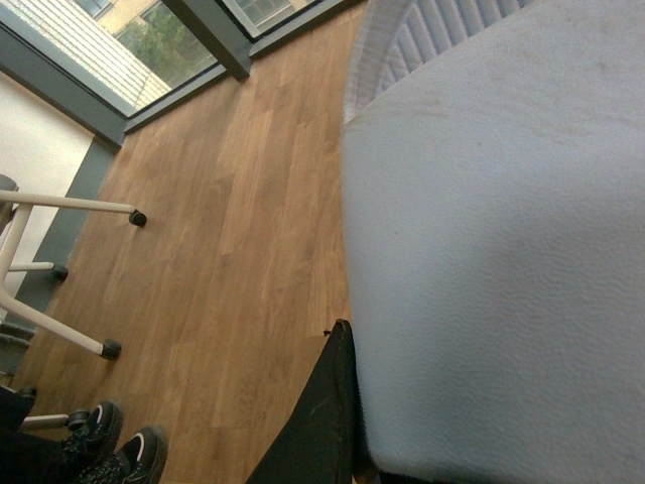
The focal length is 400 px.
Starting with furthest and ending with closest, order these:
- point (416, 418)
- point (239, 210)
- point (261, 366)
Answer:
point (239, 210) > point (261, 366) > point (416, 418)

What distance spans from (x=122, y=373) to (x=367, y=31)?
1.169m

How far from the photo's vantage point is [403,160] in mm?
71

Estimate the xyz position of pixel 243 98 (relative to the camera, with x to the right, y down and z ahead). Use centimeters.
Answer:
(-26.4, -49.5, 133.5)

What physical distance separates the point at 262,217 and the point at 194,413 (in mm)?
476

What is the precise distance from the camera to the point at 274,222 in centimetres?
98.4

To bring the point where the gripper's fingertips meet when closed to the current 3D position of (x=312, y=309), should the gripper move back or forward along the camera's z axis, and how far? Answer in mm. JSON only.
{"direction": "forward", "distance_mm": 681}

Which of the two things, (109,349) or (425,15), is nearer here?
(425,15)

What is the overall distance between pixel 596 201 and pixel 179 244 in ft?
3.935

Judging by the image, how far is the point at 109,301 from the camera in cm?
125.6

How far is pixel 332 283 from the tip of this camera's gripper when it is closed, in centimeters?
68.2

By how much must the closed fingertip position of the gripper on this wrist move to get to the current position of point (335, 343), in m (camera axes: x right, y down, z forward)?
(-0.006, -0.002, -0.021)

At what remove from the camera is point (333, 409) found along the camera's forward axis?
0.067 metres

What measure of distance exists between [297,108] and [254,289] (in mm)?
535

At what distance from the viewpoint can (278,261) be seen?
0.912m

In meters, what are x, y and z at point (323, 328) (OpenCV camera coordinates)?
(0.001, 0.149, 0.743)

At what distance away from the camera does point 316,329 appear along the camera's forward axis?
0.750 meters

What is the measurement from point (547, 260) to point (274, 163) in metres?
1.057

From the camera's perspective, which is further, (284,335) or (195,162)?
(195,162)

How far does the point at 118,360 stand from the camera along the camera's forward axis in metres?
1.093

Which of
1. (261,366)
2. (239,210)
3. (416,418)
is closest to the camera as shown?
(416,418)

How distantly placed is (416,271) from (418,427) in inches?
0.97

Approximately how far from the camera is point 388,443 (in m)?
0.067

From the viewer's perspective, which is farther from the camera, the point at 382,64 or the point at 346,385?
the point at 382,64

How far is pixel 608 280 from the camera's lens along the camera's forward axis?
60 millimetres

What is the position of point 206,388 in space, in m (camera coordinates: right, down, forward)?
(-0.249, 0.302, 0.856)

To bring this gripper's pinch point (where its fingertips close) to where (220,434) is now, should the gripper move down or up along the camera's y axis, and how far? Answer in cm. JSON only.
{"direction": "down", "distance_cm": 33.8}
